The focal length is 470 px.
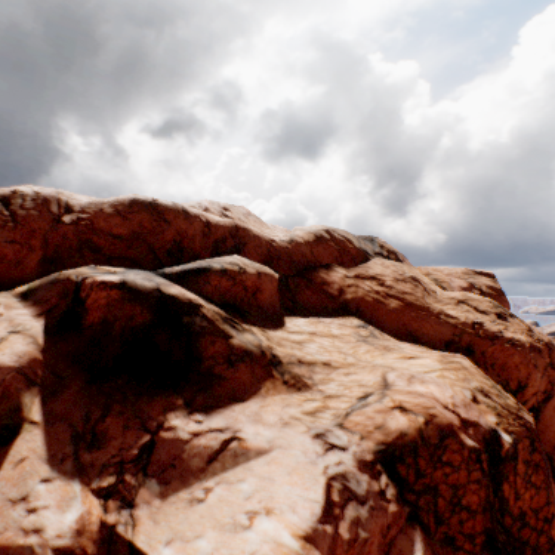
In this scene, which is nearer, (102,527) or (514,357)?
(102,527)

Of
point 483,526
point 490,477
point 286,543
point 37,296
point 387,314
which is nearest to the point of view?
point 286,543

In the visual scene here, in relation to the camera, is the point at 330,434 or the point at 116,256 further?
the point at 116,256

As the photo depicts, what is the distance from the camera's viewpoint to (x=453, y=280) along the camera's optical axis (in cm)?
4064

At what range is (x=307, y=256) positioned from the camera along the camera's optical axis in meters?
30.5

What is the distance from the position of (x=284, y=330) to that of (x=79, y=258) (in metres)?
11.1

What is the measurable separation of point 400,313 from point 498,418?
12.0 m

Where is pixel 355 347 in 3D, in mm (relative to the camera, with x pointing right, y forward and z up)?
(3674, 22796, -3315)

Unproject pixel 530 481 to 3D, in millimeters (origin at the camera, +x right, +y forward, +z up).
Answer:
(8794, 17242, -7142)

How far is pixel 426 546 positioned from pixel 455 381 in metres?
7.01

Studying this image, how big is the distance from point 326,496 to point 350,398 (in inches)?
196

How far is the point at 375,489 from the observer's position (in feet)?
46.4

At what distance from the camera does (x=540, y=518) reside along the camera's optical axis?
1732 centimetres

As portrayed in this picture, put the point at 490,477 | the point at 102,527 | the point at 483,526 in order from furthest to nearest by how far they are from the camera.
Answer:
the point at 490,477
the point at 483,526
the point at 102,527

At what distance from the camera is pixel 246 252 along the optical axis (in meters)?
27.7

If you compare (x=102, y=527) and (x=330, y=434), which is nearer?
(x=102, y=527)

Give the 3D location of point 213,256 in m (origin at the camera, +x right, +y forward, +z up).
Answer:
(-3.62, 26.46, 1.14)

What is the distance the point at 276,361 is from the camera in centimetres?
1962

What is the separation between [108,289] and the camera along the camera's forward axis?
18.5 metres

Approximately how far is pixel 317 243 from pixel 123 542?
72.8ft

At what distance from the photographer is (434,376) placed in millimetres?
18830

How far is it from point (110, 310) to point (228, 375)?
5.41 m

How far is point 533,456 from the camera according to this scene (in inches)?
687
